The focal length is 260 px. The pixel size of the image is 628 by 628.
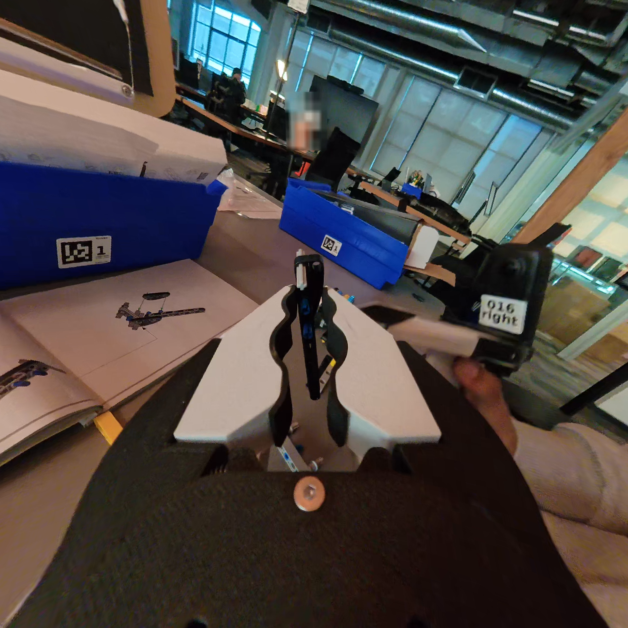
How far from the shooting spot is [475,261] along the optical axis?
248.0 centimetres

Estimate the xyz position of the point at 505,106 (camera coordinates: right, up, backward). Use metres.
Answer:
(3.433, 3.708, -4.715)

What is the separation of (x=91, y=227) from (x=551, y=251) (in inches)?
15.31

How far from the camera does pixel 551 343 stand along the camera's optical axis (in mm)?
3598

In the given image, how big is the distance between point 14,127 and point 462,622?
28.0cm

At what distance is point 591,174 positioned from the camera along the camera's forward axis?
1.992m

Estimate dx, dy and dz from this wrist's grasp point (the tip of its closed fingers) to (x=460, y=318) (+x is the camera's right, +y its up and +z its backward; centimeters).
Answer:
(116.3, -4.7, -194.5)

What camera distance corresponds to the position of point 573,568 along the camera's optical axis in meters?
0.179

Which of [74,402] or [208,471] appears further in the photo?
[74,402]

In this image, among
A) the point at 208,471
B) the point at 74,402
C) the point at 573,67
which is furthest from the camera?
the point at 573,67

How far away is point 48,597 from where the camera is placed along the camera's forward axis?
4.1 cm

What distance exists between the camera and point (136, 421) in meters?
0.067

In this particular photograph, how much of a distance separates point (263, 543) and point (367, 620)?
18 mm

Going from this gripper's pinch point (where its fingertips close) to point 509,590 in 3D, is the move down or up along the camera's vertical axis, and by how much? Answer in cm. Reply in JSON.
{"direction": "down", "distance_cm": 5.6}

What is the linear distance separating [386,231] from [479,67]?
6.327 metres

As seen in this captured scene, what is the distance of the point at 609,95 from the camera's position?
2.968 metres

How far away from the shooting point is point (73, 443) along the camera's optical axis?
15.2cm

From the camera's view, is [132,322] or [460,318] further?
[460,318]

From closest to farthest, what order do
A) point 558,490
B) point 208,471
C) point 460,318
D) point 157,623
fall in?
1. point 157,623
2. point 208,471
3. point 558,490
4. point 460,318

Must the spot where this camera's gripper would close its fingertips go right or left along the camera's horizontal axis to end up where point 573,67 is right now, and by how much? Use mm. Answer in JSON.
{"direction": "right", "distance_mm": 3343}

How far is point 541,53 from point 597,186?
249.0cm

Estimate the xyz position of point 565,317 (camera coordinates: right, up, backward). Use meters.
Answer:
(3.555, -0.049, -3.726)

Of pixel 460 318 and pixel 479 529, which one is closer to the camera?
pixel 479 529

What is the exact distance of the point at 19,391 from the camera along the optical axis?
0.467ft

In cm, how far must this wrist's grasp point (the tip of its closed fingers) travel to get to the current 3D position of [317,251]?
43.1

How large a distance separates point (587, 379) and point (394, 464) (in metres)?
4.229

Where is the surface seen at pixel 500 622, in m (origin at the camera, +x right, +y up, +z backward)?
(0.026, -0.043, -0.037)
